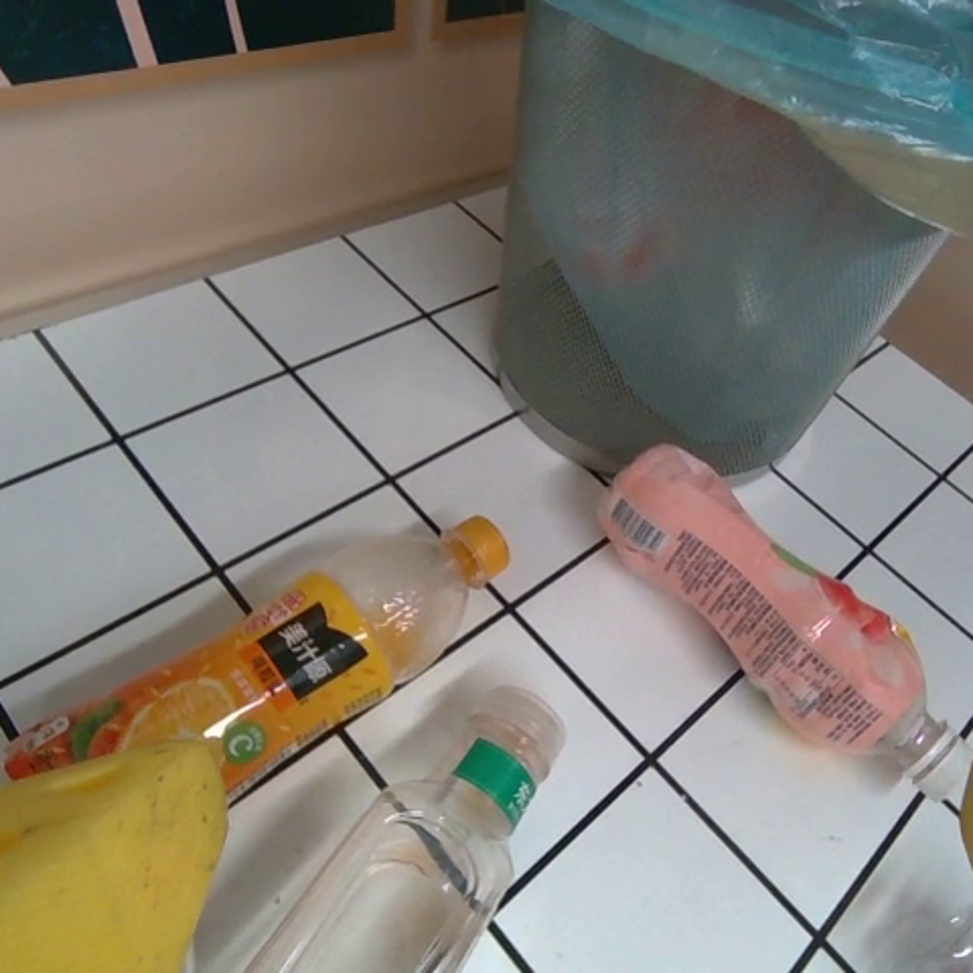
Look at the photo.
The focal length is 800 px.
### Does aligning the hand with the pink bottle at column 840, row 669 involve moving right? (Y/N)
Y

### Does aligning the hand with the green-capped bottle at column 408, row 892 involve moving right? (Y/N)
N

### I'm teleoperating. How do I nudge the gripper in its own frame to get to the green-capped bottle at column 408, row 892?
7.0 cm left, 20.8 cm down and 14.1 cm forward

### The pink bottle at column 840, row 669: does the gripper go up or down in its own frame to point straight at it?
down

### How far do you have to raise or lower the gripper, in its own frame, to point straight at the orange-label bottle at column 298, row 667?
12.2 cm down

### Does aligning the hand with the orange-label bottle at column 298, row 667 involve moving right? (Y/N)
N

